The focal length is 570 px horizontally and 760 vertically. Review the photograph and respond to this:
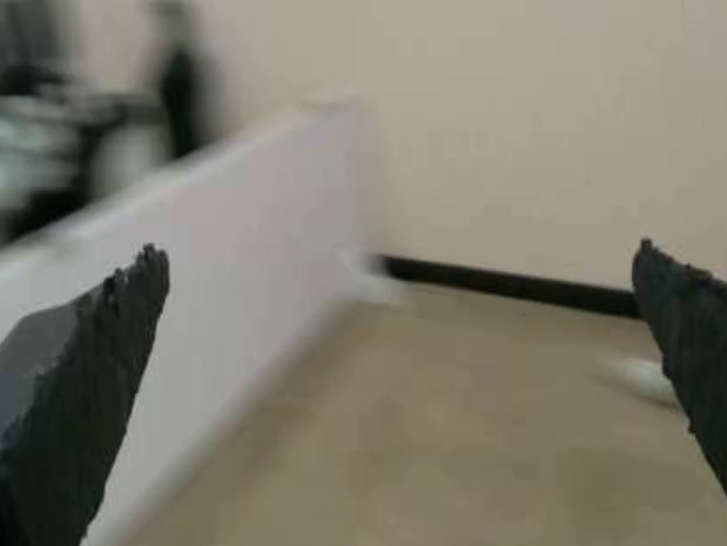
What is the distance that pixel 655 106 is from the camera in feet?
3.751

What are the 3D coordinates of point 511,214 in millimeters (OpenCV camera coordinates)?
(358, -107, 1388)

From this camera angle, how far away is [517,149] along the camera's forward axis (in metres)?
1.331

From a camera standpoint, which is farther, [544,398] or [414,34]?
[414,34]

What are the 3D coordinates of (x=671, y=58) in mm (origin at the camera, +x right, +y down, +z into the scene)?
(592, -311, 1100)

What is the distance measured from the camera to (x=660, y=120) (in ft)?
3.762

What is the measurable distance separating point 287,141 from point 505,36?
1.695 feet

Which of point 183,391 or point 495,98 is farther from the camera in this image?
point 495,98

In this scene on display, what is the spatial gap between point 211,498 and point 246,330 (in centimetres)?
24.4

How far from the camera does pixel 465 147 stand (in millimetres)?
1403

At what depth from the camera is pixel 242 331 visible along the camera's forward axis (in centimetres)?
110.3

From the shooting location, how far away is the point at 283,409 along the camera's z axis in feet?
4.081

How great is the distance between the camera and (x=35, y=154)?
3.606 feet

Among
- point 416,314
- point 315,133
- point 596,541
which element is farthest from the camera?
point 416,314

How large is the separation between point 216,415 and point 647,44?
988 millimetres

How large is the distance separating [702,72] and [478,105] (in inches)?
18.08

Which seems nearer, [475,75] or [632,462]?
[632,462]

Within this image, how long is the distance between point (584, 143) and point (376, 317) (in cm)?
59.7

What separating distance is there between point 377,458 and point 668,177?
73.1 centimetres

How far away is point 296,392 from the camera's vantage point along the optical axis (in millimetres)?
1275

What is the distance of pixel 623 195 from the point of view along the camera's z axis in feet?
4.043

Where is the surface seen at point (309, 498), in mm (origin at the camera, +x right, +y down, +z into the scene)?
(-98, 307, 1036)

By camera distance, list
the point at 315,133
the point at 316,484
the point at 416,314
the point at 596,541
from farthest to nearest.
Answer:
the point at 416,314 → the point at 315,133 → the point at 316,484 → the point at 596,541
